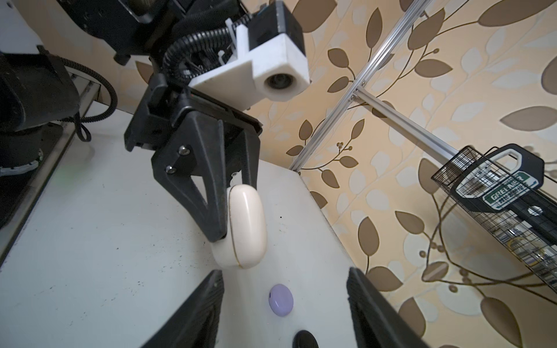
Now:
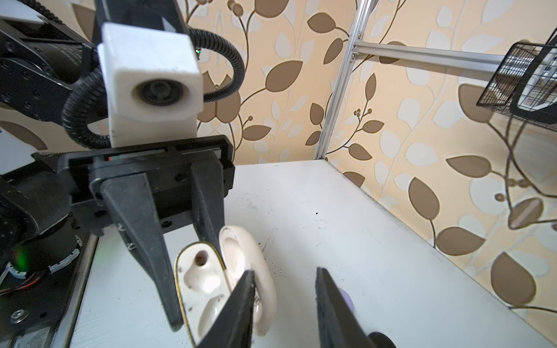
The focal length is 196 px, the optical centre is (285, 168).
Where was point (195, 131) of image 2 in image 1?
[250, 108]
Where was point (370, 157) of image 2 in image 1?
[337, 186]
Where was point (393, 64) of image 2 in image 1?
[381, 119]
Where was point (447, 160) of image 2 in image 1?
[396, 212]
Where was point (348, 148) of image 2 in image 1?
[322, 171]
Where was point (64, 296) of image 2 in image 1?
[10, 205]
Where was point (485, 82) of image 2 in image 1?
[440, 164]
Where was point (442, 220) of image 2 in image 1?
[377, 259]
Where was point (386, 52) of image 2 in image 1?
[379, 107]
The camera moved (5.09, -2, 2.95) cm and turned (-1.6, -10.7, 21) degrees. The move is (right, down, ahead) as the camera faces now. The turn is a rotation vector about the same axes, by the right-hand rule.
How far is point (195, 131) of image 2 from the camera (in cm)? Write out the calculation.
Match in image 1: (250, 108)
Lens distortion: small
With the camera's turn undone = (250, 108) rotated by (1.6, 10.7, -21) degrees = (266, 113)
Parallax in x = 266 − 195 = 71 px
Pixels from centre = 266 − 285 = -19 px
Depth = (focal length × move right − pixels from centre × move ahead) / parallax = (196 × 5.09 − (-19) × 2.95) / 71 = (997.64 − (-56.05)) / 71 = 1053.69 / 71 = 14.8 cm
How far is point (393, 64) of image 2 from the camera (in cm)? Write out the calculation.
Match in image 1: (381, 119)
Lens distortion: small, but non-square pixels can throw off triangulation
Depth ≈ 61.5 cm
